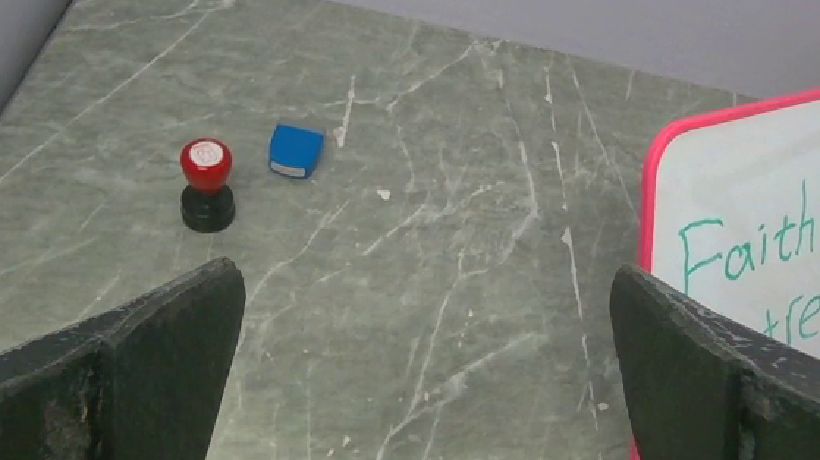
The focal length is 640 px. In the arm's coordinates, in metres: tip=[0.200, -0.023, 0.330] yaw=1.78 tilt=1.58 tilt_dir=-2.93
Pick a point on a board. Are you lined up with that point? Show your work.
Board: pixel (813, 188)
Spot straight below the gripper: below the picture
Gap right in the picture ≈ 0.274 m
Gap up in the picture ≈ 0.180 m
Picture right, in the arm's axes = (cos(yaw), sin(yaw)) = (cos(1.78), sin(1.78)) = (-0.208, 0.978)
Picture up, in the arm's axes = (-sin(yaw), cos(yaw)) = (-0.978, -0.208)
Move = gap right · picture right + gap up · picture up = 0.274 · (-0.208, 0.978) + 0.180 · (-0.978, -0.208) = (-0.233, 0.231) m
Goal = tip + move = (0.200, -0.023) + (-0.233, 0.231) = (-0.033, 0.208) m
Distance to move = √((-0.233)² + 0.231²) = 0.328 m
Lined up (within 0.02 m)? 0.328 ≥ 0.02, so no
